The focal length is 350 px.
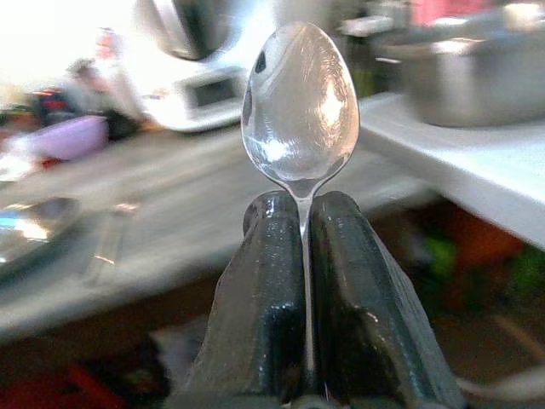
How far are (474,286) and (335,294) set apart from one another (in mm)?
952

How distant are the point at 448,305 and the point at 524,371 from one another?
0.722ft

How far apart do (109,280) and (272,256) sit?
29.1cm

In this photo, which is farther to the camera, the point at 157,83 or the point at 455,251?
the point at 455,251

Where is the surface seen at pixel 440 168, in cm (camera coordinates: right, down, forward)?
(17.8, -3.4, 36.8)

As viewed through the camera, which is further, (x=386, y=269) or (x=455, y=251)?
(x=455, y=251)

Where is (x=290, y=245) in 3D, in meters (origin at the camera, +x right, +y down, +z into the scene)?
(0.004, 0.009, 0.070)

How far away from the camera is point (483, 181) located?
0.316 metres

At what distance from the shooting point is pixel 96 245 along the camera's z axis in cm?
37.3

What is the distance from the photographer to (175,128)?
0.662m

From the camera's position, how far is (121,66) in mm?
659

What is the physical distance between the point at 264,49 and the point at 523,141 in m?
0.371

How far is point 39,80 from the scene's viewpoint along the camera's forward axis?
806 millimetres

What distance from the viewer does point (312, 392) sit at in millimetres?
66

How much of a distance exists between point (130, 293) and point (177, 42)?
1.672 ft

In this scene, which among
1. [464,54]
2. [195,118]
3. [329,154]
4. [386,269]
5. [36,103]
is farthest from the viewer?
[36,103]

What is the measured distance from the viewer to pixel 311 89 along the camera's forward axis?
118mm

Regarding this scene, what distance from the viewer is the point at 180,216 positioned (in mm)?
395

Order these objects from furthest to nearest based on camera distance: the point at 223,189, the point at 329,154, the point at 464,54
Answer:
1. the point at 223,189
2. the point at 464,54
3. the point at 329,154

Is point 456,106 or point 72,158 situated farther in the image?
point 72,158

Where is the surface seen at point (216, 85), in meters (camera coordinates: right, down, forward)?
(-0.109, -0.220, 0.664)

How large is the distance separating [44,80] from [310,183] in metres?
0.926

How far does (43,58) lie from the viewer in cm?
79.0
